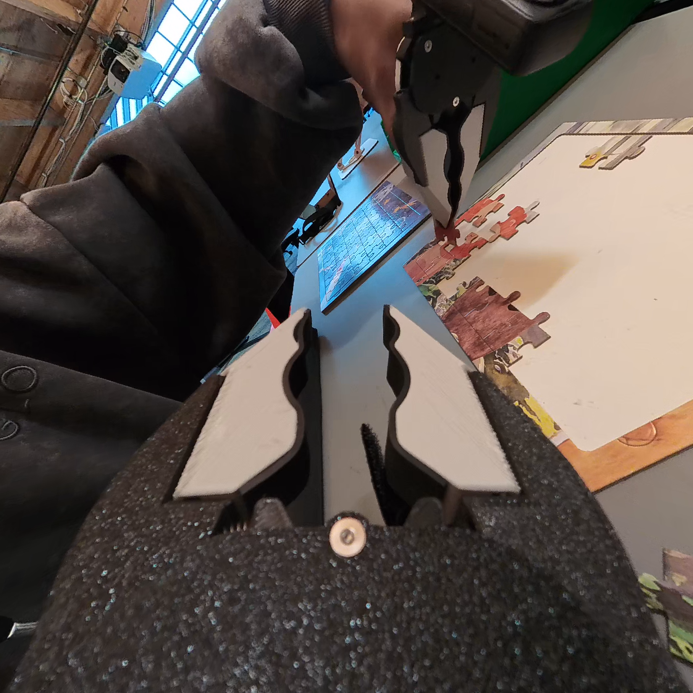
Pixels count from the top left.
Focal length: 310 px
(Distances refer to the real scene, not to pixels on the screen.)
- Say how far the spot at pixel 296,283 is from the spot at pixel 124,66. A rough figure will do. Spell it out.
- One hundred eighty-nine inches.
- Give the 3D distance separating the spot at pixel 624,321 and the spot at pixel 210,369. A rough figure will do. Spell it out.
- Sixteen inches.
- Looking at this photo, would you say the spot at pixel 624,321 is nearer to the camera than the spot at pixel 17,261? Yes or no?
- Yes.
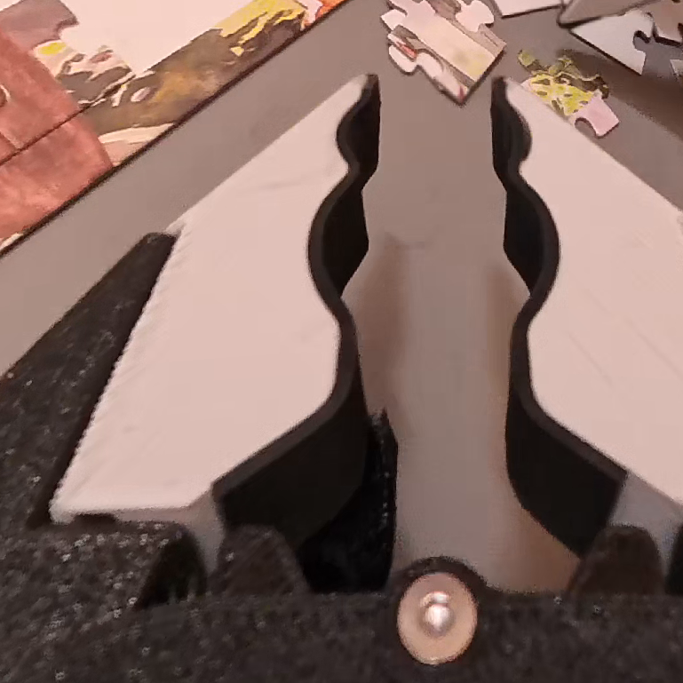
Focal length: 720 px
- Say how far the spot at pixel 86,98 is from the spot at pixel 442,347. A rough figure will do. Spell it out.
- Four inches.
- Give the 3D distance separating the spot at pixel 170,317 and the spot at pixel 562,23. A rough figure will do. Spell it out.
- Eight inches.
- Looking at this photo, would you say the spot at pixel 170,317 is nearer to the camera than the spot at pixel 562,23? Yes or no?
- Yes.
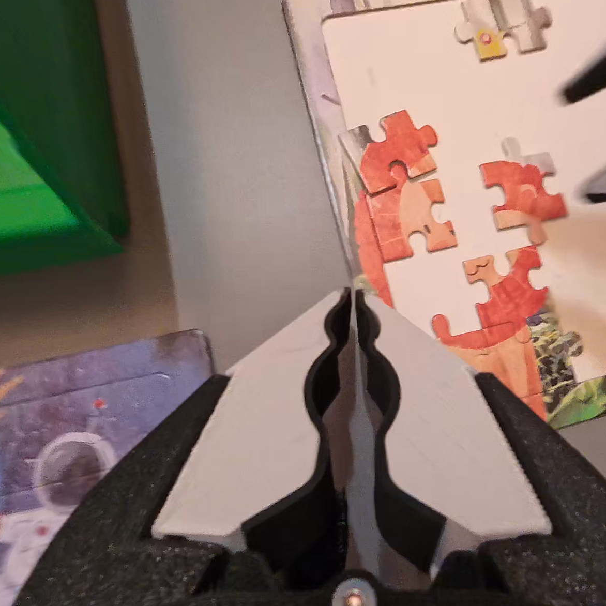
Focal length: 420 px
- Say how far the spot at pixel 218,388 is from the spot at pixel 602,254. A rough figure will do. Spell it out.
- Seven inches.
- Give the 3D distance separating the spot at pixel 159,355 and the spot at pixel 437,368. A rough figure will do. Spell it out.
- Five inches.
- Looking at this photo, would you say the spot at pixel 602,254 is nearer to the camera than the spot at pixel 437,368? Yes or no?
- No.
